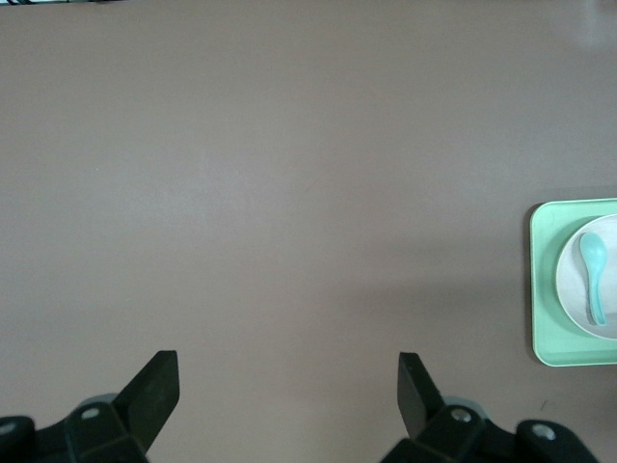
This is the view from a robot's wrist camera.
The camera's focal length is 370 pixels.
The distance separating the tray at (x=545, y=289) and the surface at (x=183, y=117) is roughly 634 mm.
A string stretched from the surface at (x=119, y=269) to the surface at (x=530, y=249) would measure 657 mm.
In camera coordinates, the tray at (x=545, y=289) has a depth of 590 mm.
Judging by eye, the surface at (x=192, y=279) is 593 mm from the camera.
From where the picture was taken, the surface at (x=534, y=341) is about 591 mm away.
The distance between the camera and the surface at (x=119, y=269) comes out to 594 mm.
